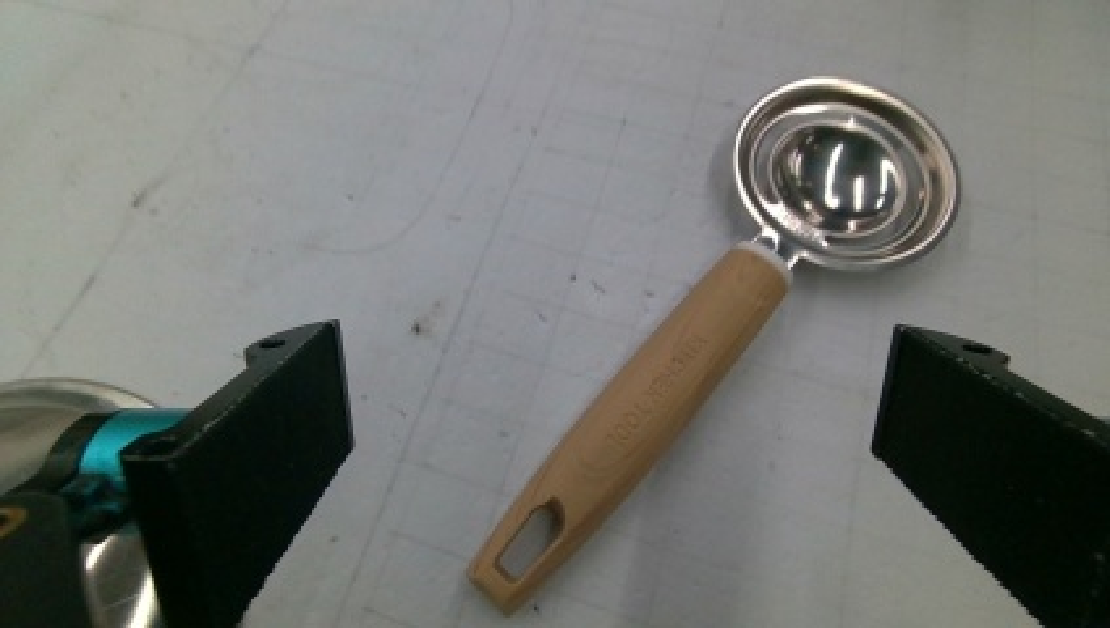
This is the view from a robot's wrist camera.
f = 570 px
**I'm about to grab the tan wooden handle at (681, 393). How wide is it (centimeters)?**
About 2.3 centimeters.

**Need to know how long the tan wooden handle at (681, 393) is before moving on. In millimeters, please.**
About 122 millimeters.

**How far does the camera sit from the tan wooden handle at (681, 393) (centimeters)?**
About 15.3 centimeters.

